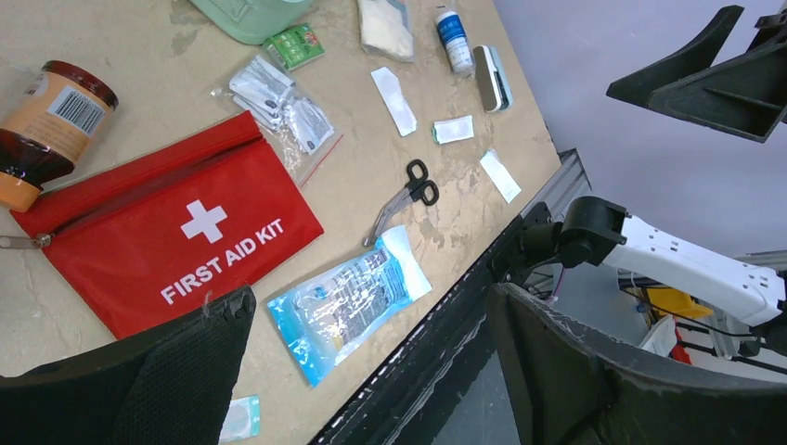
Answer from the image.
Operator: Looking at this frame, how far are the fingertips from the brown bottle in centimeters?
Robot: 25.1
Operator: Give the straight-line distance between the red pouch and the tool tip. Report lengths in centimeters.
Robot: 23.8
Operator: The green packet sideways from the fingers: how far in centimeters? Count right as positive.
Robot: -9.9
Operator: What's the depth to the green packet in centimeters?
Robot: 40.3
